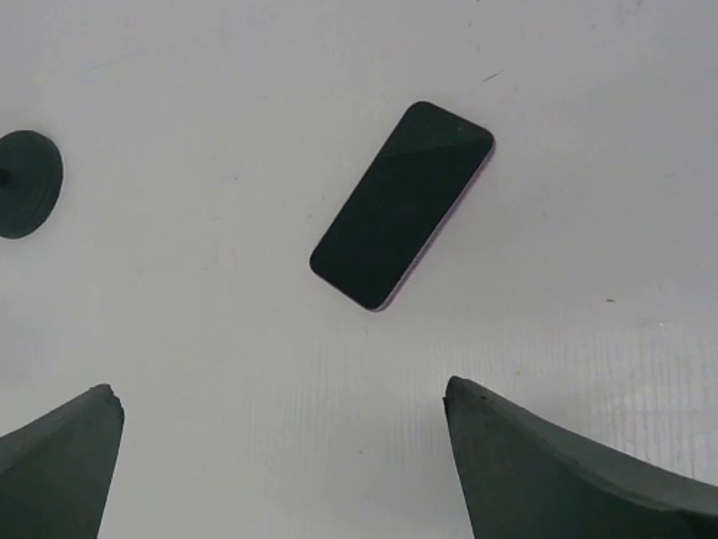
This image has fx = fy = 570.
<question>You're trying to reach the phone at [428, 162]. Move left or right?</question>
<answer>Right.</answer>
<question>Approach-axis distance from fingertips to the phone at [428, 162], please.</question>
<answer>About 10.0 inches.</answer>
